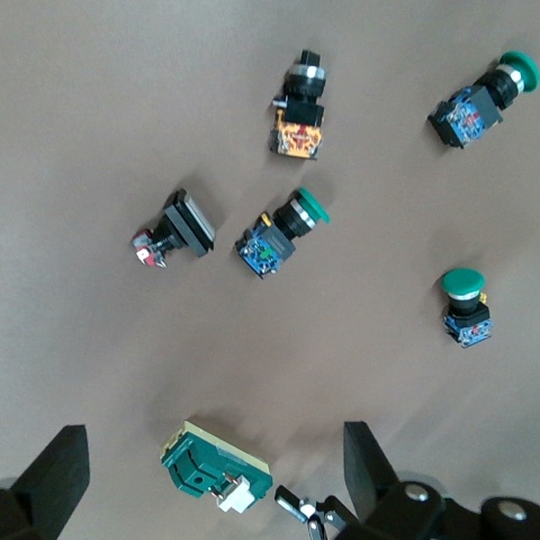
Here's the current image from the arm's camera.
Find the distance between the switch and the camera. approximately 42.5 cm
